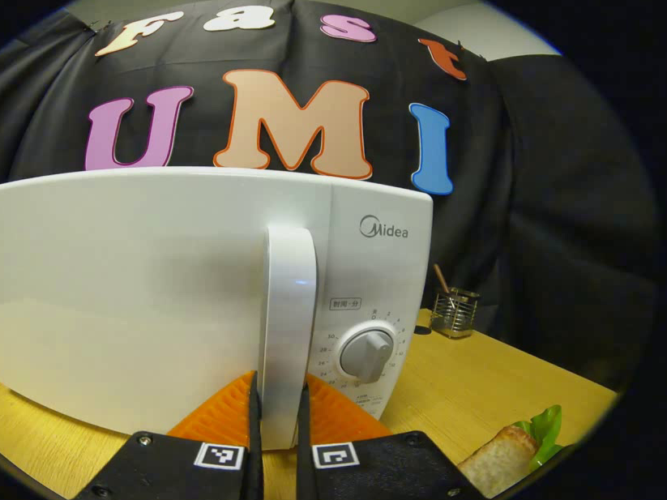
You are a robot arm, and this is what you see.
closest to cam between point x=352, y=165 and point x=96, y=301?
point x=96, y=301
How far is point x=227, y=197 from where the picture was taken? Give it in cm. Digits only.
11.2
Looking at this photo, what's the depth of the vertical door handle at x=290, y=292? Give it in cm. Digits only.
9.7
Need to know the nearer one: the white microwave at x=122, y=292 or point x=173, y=133.
white microwave at x=122, y=292
How far does point x=96, y=301 sit from the vertical door handle at x=290, y=292? Give it in cm. Digits only.
10.9
Please give distance of the white microwave at x=122, y=292 from point x=227, y=197. Give it in cm. Digits only.
7.9
i need the depth for point x=91, y=138
Give it in cm. Digits only.
36.7
Work out how far point x=243, y=368 is from point x=91, y=138. Give it in cm. Digits only.
70.0
